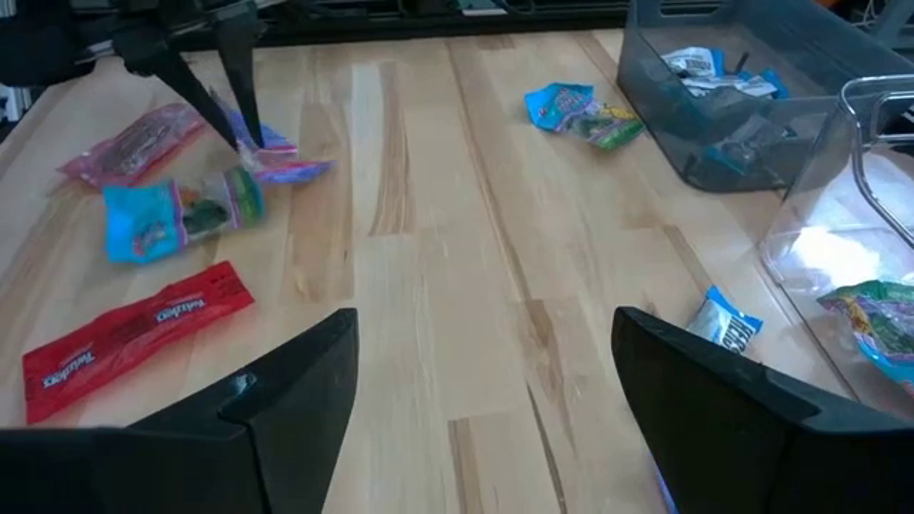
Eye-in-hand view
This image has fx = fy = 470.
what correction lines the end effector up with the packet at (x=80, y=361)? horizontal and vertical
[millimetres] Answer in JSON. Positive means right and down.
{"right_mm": -203, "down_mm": 80}
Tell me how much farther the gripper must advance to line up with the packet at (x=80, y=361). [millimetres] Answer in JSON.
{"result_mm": 105}
